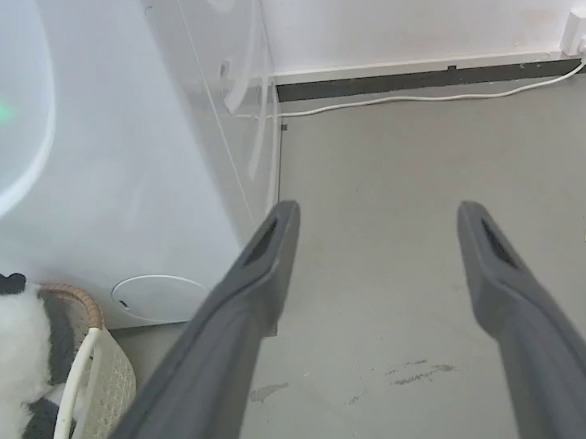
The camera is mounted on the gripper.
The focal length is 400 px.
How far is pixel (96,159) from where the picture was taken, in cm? Around 34.4cm.
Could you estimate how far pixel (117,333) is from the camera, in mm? Around 590mm.
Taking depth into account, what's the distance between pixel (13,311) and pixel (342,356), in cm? Around 35.0cm.
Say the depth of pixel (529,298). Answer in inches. Around 2.9in.
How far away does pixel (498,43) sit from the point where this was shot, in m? Around 0.782m.
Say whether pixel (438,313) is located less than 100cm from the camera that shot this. Yes.
